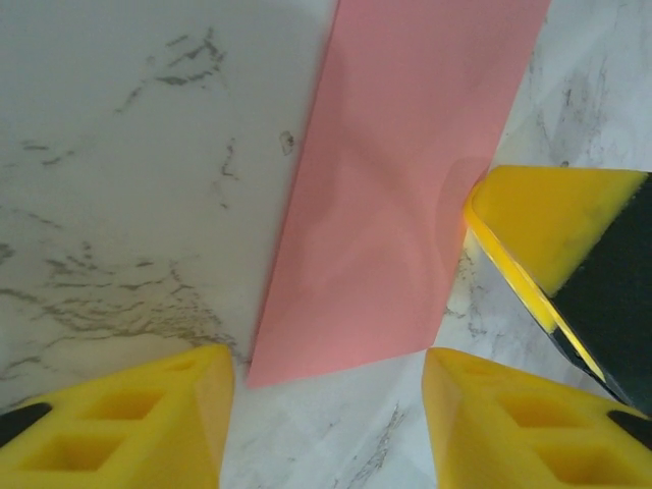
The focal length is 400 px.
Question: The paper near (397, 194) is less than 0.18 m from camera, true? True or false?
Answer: True.

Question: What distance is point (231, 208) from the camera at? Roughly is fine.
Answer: Roughly 8 cm.

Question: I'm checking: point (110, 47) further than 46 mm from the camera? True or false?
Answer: True.

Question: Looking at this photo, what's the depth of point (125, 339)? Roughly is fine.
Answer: Roughly 8 cm.

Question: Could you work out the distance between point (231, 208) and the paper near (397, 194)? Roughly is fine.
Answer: Roughly 6 cm.

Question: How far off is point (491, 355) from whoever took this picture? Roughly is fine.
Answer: Roughly 24 cm.

